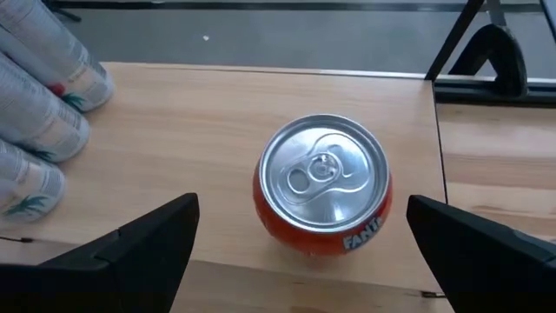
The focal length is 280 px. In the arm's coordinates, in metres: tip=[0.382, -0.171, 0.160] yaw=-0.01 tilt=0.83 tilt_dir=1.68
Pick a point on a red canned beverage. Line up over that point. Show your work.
Red canned beverage: pixel (323, 178)
Going straight down, the gripper lands at: (314, 226)
Error right in the picture: about 0.006 m
Error up in the picture: about 0.026 m
Picture right, in the arm's axes = (cos(yaw), sin(yaw)) = (cos(-0.01), sin(-0.01)) = (1.000, -0.010)
Picture up, in the arm's axes = (-sin(yaw), cos(yaw)) = (0.010, 1.000)
Move = error right * picture right + error up * picture up = 0.006 * (1.000, -0.010) + 0.026 * (0.010, 1.000) = (0.006, 0.026) m
New position = tip + move = (0.382, -0.171) + (0.006, 0.026) = (0.388, -0.145) m
Distance to move = sqrt(0.006^2 + 0.026^2) = 0.027 m
Lined up already (within 0.02 m)? 0.027 >= 0.02, so no
